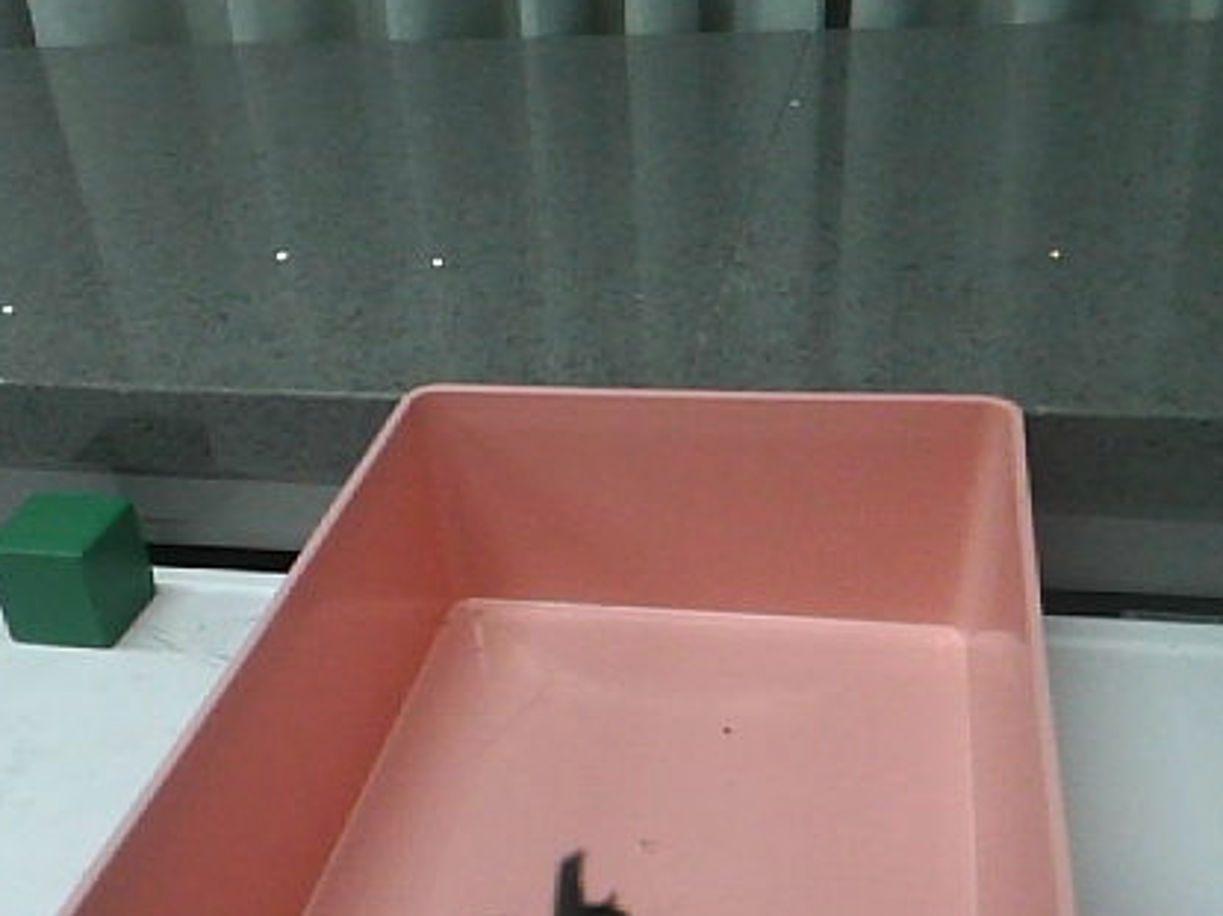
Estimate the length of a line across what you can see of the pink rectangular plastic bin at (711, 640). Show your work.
Real span ≈ 23.4 cm
Edge pixels: (185, 741), (1063, 863)
Apparent span = sqrt((1063 - 185)^2 + (863 - 741)^2) = 886 px
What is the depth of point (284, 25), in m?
1.19
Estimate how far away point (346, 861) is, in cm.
50.5
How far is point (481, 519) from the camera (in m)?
0.61
